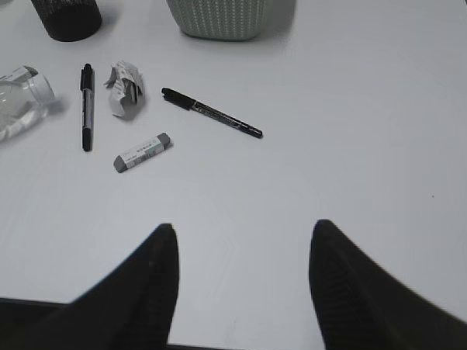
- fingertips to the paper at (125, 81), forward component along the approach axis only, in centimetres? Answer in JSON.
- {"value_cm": 34}
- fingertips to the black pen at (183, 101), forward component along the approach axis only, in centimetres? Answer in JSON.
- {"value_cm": 35}
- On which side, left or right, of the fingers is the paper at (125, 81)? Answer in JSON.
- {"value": "left"}
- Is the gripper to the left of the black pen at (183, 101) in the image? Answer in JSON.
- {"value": false}
